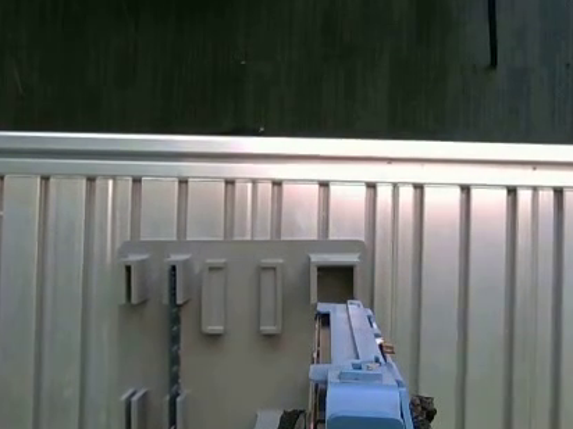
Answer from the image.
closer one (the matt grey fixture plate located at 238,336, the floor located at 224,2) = The matt grey fixture plate.
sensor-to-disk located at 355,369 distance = 15.4 cm.
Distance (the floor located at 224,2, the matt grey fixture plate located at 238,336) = 104.8 cm.
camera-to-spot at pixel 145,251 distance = 46.4 cm.
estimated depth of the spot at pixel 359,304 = 24.4 cm.
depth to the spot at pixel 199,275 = 46.0 cm.
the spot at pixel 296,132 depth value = 129.2 cm.
